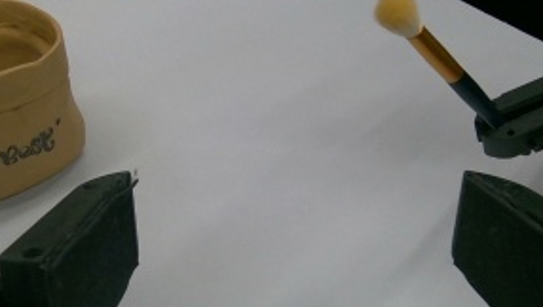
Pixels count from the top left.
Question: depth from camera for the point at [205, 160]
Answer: 26.0 centimeters

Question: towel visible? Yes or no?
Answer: No

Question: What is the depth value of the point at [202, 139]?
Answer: 27.2 centimeters

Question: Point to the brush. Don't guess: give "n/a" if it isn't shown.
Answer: [431, 44]

